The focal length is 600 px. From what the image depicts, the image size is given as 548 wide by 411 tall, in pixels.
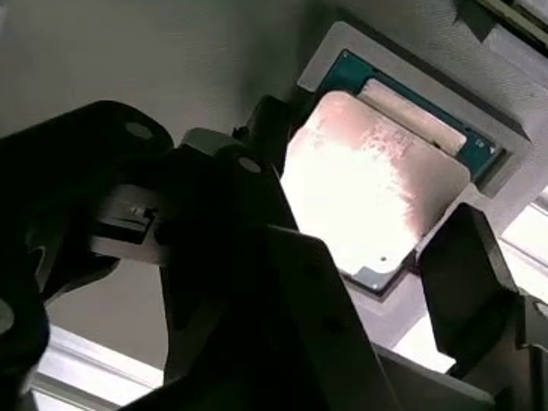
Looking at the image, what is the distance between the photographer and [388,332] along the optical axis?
19.1cm

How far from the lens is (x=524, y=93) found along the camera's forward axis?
144 millimetres

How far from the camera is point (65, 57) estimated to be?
152mm

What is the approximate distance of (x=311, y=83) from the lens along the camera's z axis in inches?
5.39

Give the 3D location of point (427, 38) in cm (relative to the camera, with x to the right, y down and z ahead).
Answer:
(3.7, -4.0, 14.1)

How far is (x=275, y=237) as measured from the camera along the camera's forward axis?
0.094m

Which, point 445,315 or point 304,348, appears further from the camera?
point 445,315

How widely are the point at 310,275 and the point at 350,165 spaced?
0.059 meters

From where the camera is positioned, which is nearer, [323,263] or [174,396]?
[174,396]

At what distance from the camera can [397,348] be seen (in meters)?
0.202

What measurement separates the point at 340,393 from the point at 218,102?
0.100 metres

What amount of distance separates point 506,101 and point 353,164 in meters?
0.043

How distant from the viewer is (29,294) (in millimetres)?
74

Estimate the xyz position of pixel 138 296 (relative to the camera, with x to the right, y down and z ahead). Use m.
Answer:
(-0.042, 0.029, 0.192)

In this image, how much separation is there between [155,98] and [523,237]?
0.374 ft

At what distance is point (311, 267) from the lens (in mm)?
91

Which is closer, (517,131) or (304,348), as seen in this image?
(304,348)

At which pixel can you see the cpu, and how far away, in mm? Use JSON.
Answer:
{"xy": [373, 182], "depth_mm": 145}
